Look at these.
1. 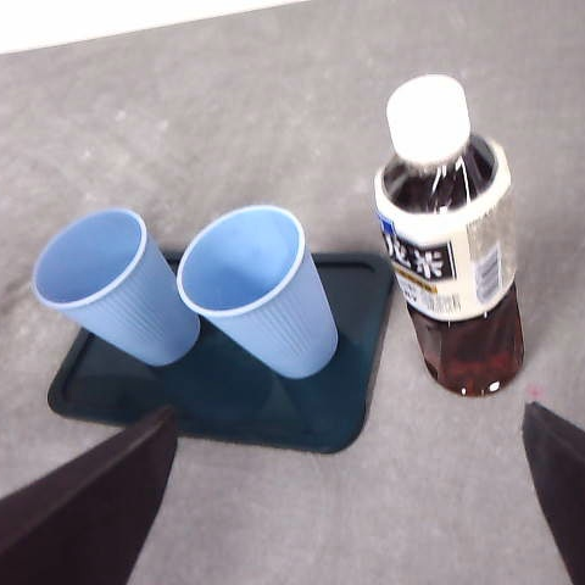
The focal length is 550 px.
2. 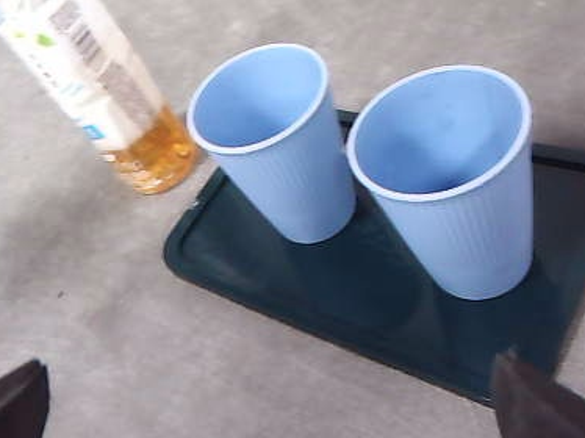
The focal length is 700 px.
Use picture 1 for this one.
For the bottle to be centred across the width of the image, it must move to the left.
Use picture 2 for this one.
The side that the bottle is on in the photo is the left.
